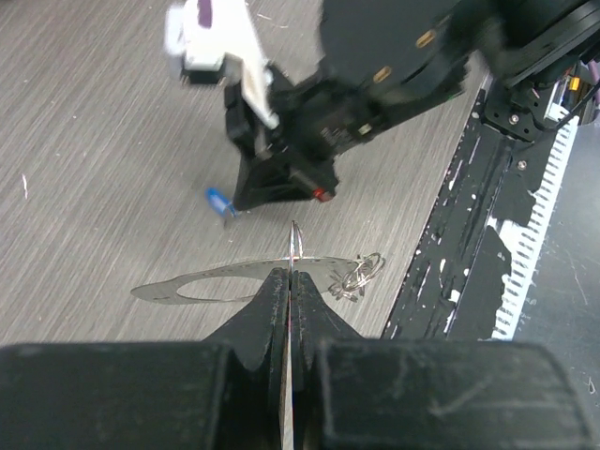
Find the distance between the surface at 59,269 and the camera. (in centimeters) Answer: About 36.9 centimeters.
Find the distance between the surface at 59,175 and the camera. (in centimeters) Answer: About 39.0 centimeters.
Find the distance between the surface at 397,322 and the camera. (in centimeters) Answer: About 40.6 centimeters.
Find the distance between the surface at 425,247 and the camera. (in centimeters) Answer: About 42.9 centimeters.
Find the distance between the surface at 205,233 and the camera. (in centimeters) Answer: About 39.8 centimeters.
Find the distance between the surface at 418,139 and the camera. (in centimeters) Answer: About 45.9 centimeters.
